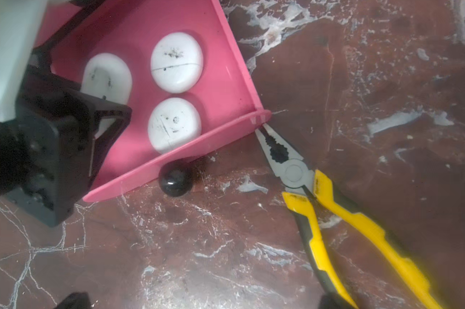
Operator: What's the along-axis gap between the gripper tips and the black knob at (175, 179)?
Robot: About 10.9 centimetres, forward only.
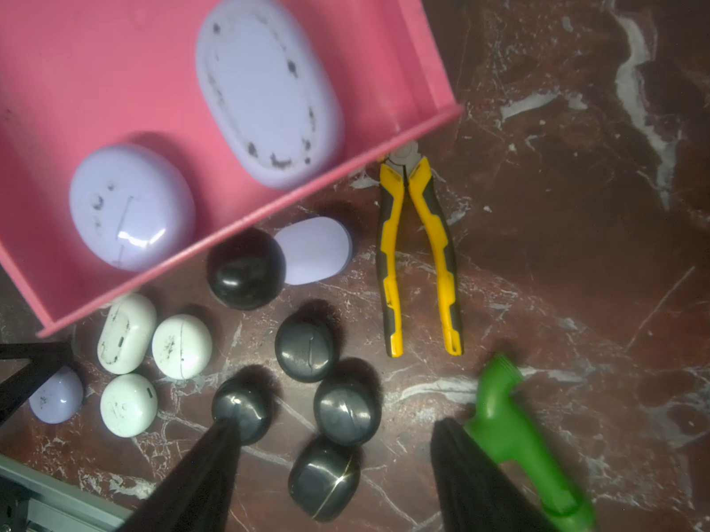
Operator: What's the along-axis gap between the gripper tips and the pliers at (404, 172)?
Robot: About 14.4 centimetres, forward only.
